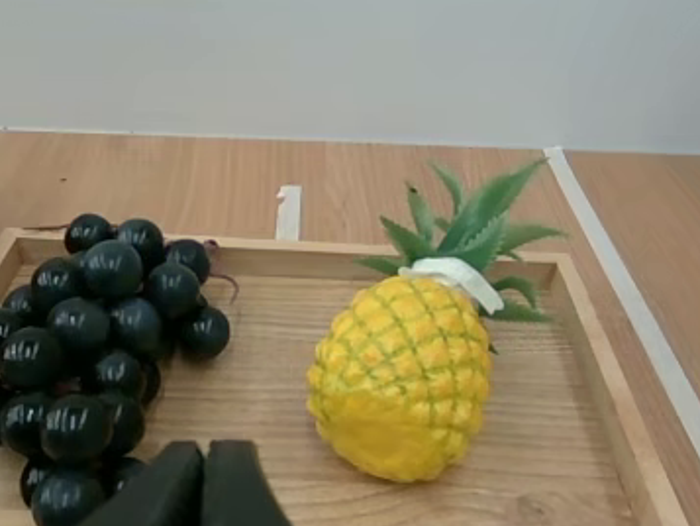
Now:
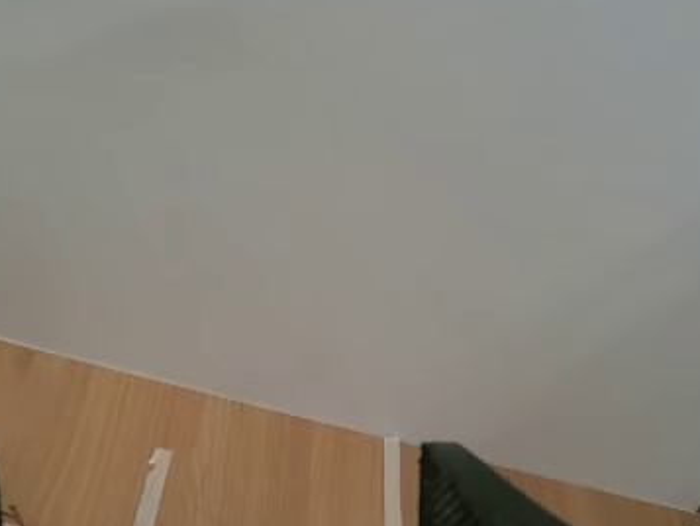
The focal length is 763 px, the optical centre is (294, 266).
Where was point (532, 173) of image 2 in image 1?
out of view
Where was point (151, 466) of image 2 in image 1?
[281, 198]
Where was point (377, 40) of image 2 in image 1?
out of view
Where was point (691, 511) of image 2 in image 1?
out of view
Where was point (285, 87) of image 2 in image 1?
out of view
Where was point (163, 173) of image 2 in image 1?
out of view
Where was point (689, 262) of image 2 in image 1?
out of view
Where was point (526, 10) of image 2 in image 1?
out of view
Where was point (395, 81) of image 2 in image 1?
out of view
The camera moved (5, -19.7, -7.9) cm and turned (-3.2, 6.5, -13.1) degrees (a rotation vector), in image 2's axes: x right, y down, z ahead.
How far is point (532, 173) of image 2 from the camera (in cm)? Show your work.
Same point in image 1: out of view, so can't triangulate
Depth ≈ 42.8 cm
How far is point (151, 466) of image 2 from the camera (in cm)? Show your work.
Same point in image 1: (281, 198)
Lens distortion: small
Corrected for the turn = (281, 198) rotated by (3.2, -6.5, 13.1) degrees = (215, 143)
Disparity in y = 143 − 466 = -323 px
Pixels from centre = 143 − 266 = -123 px
Depth = (focal length × move down − pixels from centre × move ahead) / disparity = (763 × (-19.7) − (-123) × (-7.9)) / (-323) = (-15031.1 − 971.7) / (-323) = -16002.8 / (-323) = 49.5 cm
